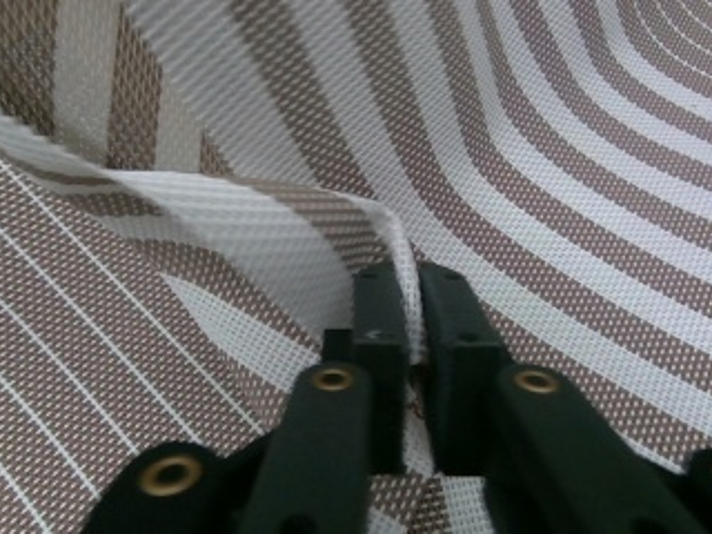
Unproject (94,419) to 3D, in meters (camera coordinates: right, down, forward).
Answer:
(-0.071, 0.041, 0.130)

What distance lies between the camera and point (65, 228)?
0.480 feet

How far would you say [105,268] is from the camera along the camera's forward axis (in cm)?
14.2

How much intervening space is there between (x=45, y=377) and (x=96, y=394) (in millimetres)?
15

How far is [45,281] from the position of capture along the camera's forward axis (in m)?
0.14

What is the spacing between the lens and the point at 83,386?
0.439ft

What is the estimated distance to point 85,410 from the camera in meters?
0.13

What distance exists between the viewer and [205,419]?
111 millimetres

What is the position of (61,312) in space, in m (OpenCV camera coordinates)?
(-0.086, 0.013, 0.140)

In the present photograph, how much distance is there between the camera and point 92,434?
0.13 meters

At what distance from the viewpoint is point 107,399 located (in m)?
0.13

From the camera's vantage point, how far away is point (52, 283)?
14.2 centimetres

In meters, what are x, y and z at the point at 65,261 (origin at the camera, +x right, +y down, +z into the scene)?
(-0.087, -0.002, 0.144)

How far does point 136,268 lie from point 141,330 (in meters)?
0.02

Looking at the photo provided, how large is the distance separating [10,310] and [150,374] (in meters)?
0.05
